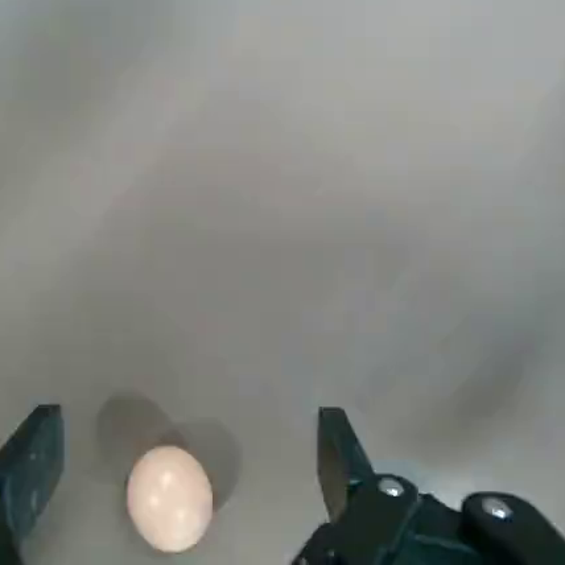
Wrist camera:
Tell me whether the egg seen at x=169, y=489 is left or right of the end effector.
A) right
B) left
B) left
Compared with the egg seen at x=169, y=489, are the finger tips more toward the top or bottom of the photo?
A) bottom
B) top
B) top
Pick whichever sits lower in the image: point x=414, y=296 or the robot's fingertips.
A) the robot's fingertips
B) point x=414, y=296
A) the robot's fingertips
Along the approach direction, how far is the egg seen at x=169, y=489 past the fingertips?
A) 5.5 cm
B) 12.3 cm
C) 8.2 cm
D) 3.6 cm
C) 8.2 cm
